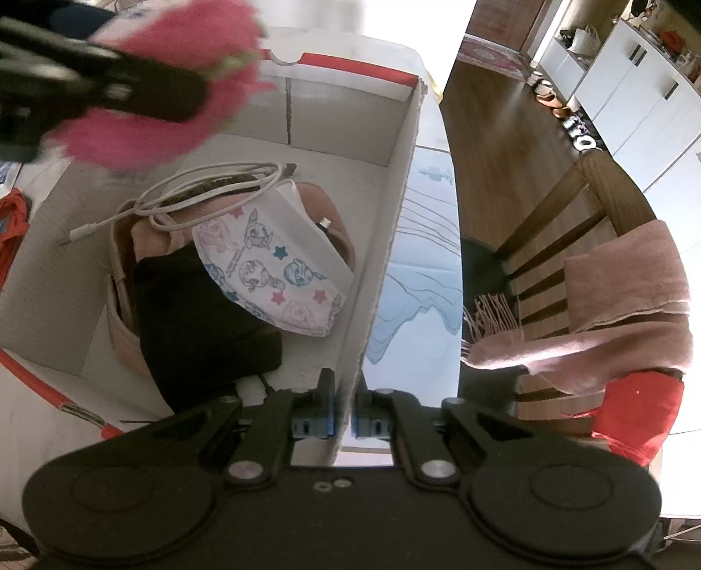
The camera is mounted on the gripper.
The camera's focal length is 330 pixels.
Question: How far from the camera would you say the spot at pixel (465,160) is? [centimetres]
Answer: 125.0 centimetres

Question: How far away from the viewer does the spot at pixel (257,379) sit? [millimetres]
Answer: 204 millimetres

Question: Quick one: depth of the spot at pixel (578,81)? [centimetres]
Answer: 115.6 centimetres

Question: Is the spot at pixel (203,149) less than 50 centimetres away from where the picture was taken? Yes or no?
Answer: Yes

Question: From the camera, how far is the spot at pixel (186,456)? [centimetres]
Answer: 5.6 centimetres

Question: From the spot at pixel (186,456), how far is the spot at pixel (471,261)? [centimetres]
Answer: 55.6 centimetres

